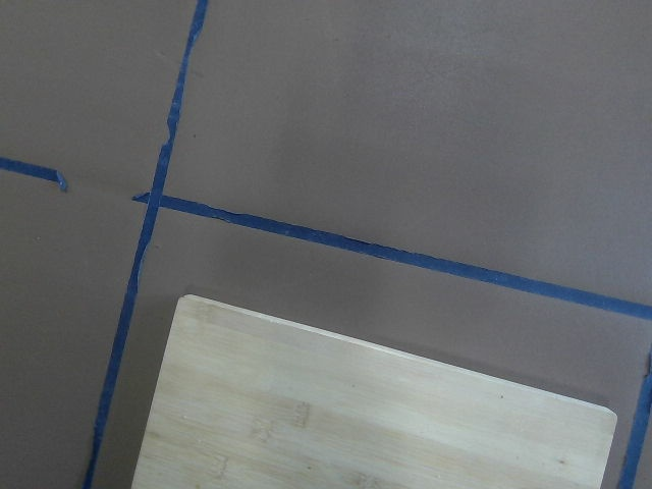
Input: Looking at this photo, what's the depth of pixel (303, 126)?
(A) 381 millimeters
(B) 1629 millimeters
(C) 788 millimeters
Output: A
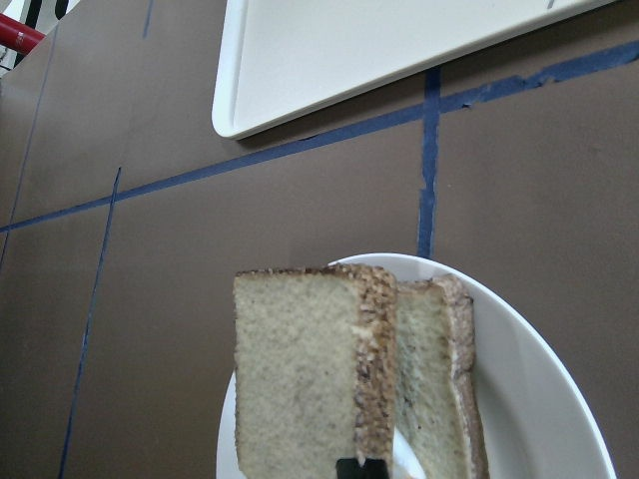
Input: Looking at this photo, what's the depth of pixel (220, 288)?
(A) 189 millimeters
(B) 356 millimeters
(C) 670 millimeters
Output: B
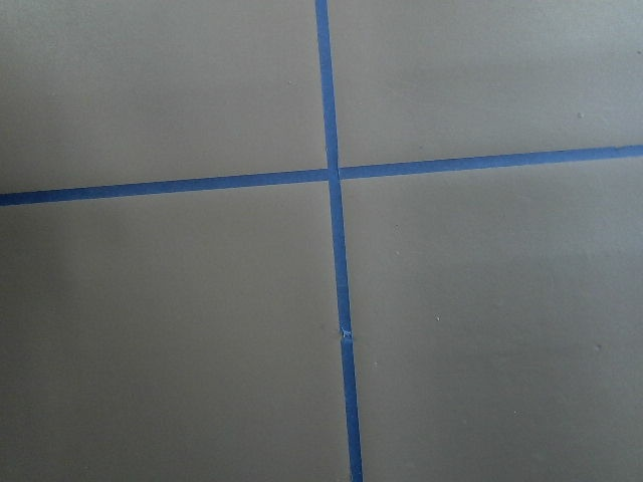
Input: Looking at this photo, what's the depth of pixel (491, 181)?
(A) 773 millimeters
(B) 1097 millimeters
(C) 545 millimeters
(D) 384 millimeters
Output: D
